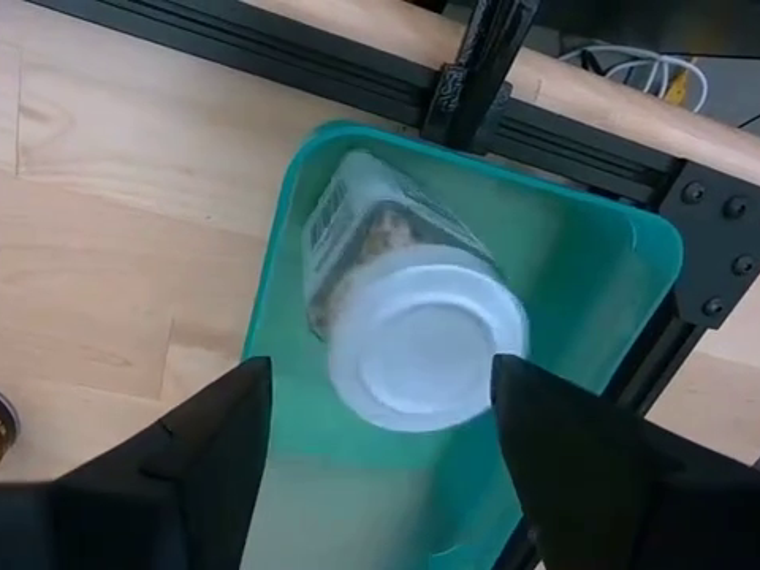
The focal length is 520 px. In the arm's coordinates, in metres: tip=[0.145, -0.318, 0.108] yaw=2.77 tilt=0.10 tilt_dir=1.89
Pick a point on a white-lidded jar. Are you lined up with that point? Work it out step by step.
White-lidded jar: pixel (418, 342)
Spot straight below the gripper: (380, 357)
Gap right in the image ≈ 0.008 m
Gap up in the image ≈ 0.003 m
Image right, in the arm's axes = (cos(yaw), sin(yaw)) = (cos(2.77), sin(2.77)) = (-0.932, 0.363)
Image up, in the arm's axes = (-sin(yaw), cos(yaw)) = (-0.363, -0.932)
Move = gap right × image right + gap up × image up = 0.008 × (-0.932, 0.363) + 0.003 × (-0.363, -0.932) = (-0.009, 0.000) m
New position = tip + move = (0.145, -0.318) + (-0.009, 0.000) = (0.136, -0.318) m
Distance to move = √((-0.009)² + 0.000²) = 0.009 m
Lined up (within 0.02 m)? 0.009 < 0.02, so yes
